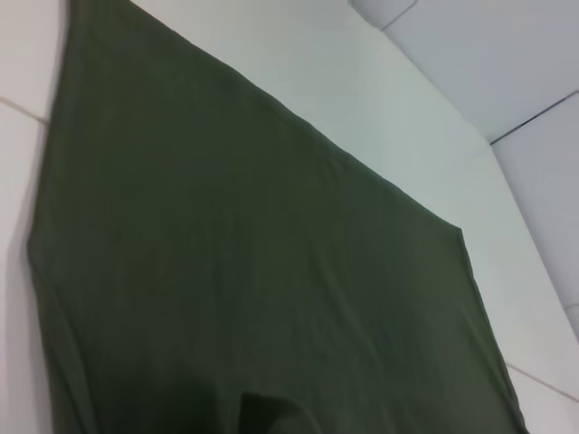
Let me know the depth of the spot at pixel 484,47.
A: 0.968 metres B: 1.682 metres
A
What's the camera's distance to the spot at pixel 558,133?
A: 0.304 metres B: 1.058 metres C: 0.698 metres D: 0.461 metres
B
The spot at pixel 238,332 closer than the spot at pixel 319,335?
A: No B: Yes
B
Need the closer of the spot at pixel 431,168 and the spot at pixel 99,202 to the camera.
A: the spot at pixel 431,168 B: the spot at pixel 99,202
B
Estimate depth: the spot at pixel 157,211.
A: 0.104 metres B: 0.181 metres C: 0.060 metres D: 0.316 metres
D
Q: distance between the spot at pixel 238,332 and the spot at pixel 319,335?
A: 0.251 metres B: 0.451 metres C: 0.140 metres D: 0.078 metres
D
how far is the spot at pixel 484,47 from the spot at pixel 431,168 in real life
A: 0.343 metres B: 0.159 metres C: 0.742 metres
A
